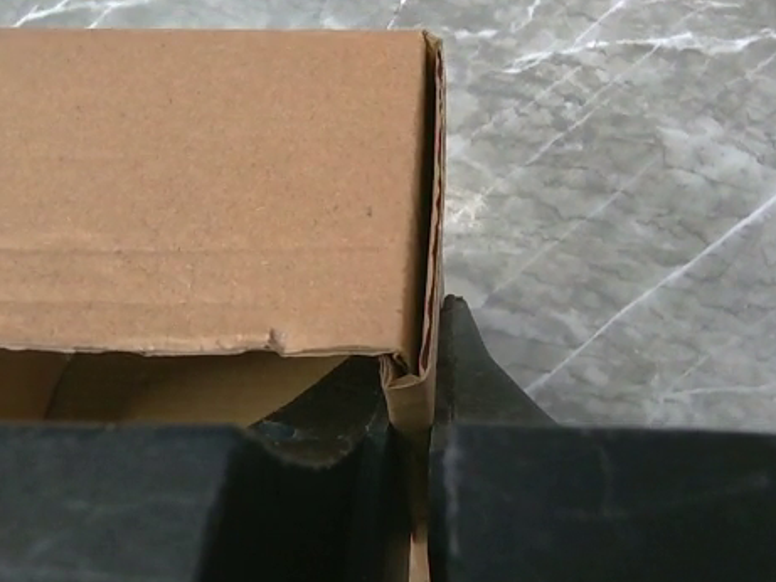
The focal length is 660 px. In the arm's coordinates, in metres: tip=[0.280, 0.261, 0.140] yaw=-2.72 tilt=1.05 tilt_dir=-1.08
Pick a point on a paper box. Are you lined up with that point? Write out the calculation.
Paper box: at (162, 224)
Spot straight below the gripper: (429, 312)
Gap right in the picture ≈ -0.023 m
Gap up in the picture ≈ 0.009 m
Picture right, in the arm's axes = (cos(yaw), sin(yaw)) = (cos(-2.72), sin(-2.72)) = (-0.912, -0.409)
Picture up, in the arm's axes = (-sin(yaw), cos(yaw)) = (0.409, -0.912)
Move = gap right · picture right + gap up · picture up = -0.023 · (-0.912, -0.409) + 0.009 · (0.409, -0.912) = (0.025, 0.001) m
Goal = tip + move = (0.280, 0.261) + (0.025, 0.001) = (0.305, 0.262) m
Distance to move = √(0.025² + 0.001²) = 0.025 m
Lined up (within 0.02 m)? 0.025 ≥ 0.02, so no
